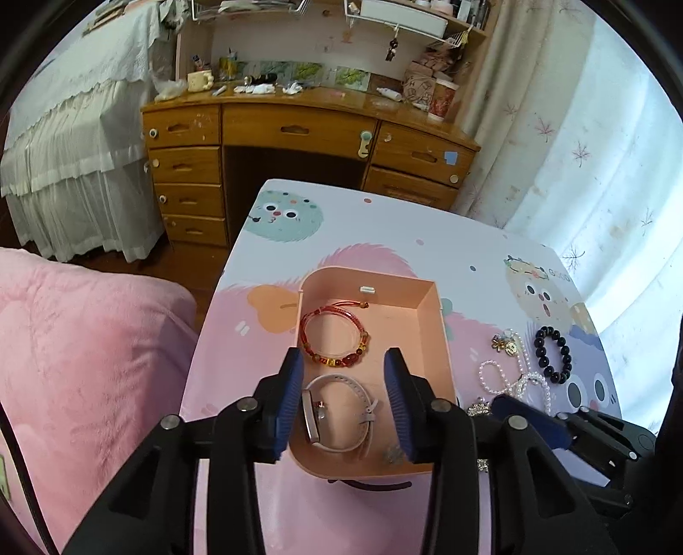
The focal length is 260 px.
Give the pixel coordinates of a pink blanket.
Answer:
[86, 363]

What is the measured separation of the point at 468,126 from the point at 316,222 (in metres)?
0.837

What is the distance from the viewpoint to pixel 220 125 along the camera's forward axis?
0.657m

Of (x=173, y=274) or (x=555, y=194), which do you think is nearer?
(x=555, y=194)

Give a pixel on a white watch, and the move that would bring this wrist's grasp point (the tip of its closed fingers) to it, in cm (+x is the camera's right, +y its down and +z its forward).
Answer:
[337,412], offset (-0.2, 6.7, 7.1)

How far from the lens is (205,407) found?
0.599 feet

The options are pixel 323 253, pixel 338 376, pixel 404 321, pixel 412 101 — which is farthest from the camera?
pixel 412 101

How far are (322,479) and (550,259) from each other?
0.600 metres

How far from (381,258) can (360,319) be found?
0.338 feet

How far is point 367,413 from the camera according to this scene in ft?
0.613

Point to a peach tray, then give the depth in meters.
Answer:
(436,337), 0.229 meters

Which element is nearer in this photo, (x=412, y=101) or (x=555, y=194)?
(x=555, y=194)

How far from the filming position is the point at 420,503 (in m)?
0.158

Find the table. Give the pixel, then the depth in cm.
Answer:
[384, 222], 38.3 cm

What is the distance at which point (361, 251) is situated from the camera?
1.089 ft

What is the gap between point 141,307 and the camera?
0.362 meters

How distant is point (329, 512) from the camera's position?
147 mm

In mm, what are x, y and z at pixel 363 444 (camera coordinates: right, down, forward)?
(19, 124, 184)

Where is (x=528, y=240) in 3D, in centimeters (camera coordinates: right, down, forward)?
(42.2, -11.0, 47.3)

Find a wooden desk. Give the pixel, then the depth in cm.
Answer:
[299,141], 71.7 cm

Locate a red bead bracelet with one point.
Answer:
(335, 337)

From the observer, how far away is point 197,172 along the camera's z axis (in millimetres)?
781

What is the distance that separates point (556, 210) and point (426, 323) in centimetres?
52.9
